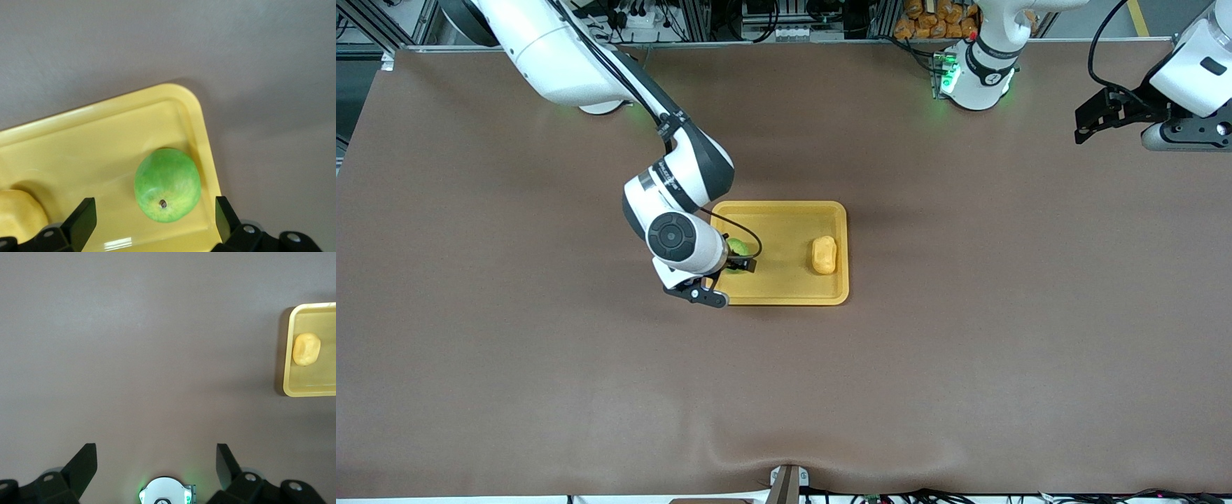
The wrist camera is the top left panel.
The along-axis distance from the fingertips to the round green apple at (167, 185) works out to 4.6 cm.
